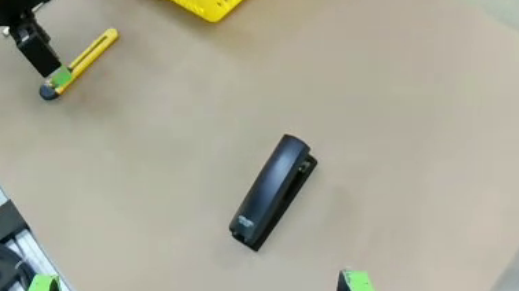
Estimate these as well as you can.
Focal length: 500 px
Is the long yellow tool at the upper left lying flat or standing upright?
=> Lying flat
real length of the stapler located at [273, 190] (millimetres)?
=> 117 mm
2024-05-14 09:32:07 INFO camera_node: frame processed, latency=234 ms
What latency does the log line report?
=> 234 ms
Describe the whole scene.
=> A black stapler lies on a plain beige surface near the middle of the view. At the upper left is a long yellow tool with a dark end, and part of a yellow object with holes shows at the top edge. Dark mechanical parts and bright green patches appear around the edges.
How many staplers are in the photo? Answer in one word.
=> One
